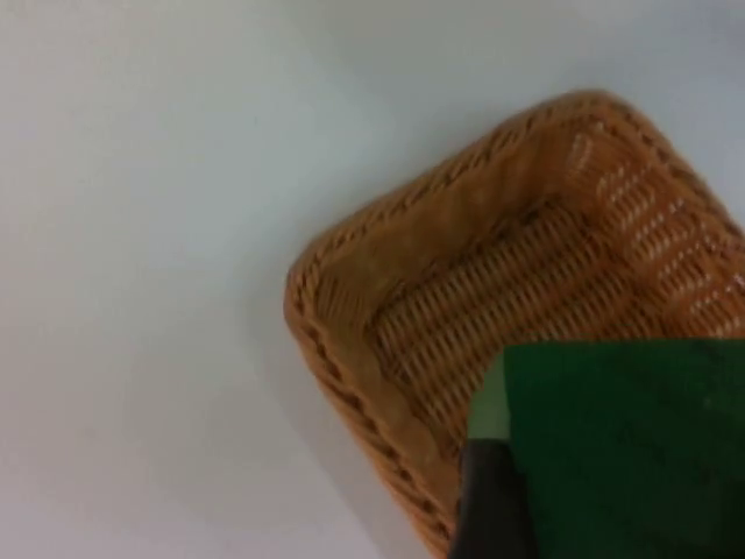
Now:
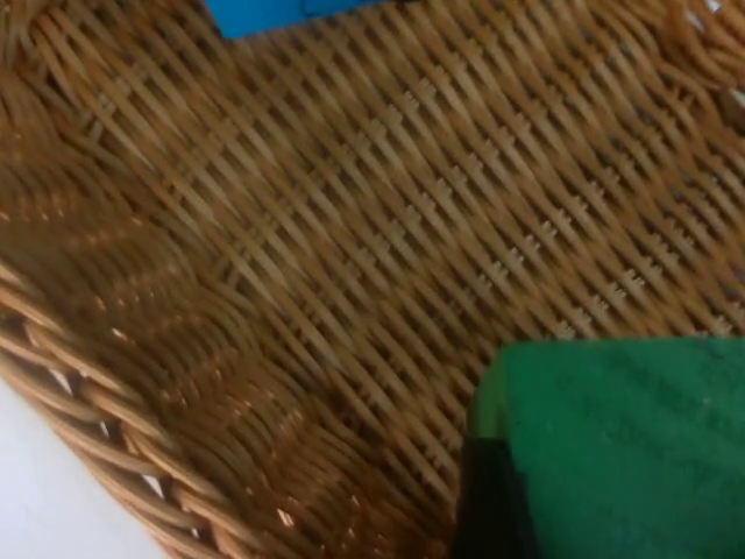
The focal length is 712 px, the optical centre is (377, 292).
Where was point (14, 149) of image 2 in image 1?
[374, 386]
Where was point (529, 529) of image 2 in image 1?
on the gripper
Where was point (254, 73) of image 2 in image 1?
[481, 353]
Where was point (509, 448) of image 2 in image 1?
on the gripper
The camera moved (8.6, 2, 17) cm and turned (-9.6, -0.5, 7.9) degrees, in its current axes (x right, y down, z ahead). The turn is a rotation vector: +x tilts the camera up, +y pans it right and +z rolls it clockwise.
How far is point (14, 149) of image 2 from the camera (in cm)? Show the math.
Same point in image 1: (374, 386)
Lens distortion: small
Without the rotation = (374, 386) rotated by (9.6, 0.5, -7.9) degrees = (385, 266)
Parallax in x = 385 - 14 = 371 px
Pixels from centre = 385 - 377 = 8 px
Depth = (focal length * move right - pixels from centre * move ahead) / parallax = (712 * 8.6 - 8 * 17) / 371 = (6123.2 - 136) / 371 = 5987.2 / 371 = 16.1 cm
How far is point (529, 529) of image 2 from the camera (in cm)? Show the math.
Same point in image 1: it moves with the camera, so can't triangulate
Depth ~ 8.4 cm
